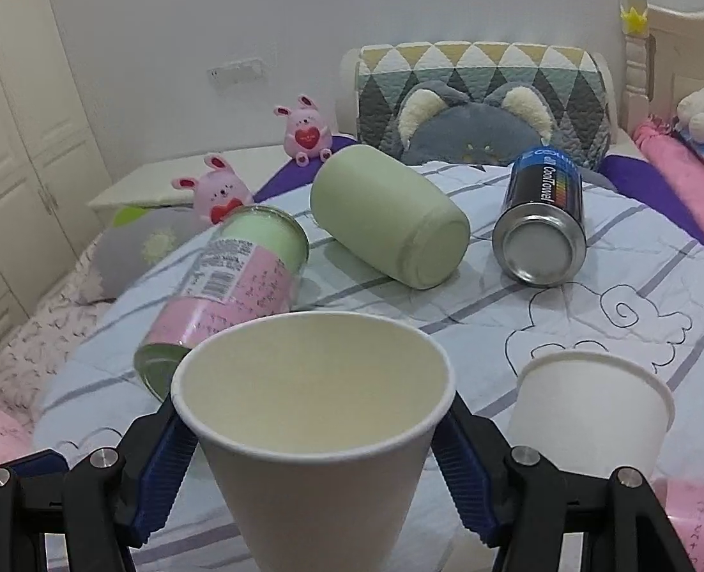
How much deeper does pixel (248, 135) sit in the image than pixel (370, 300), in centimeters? roughly 108.7 cm
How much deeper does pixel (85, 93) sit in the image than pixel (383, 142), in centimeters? roughly 42.5 cm
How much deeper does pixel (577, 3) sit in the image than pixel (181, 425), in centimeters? roughly 64.2 cm
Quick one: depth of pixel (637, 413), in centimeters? roughly 10.2 cm
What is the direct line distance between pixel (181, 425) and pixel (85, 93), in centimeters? roughly 199.3 cm
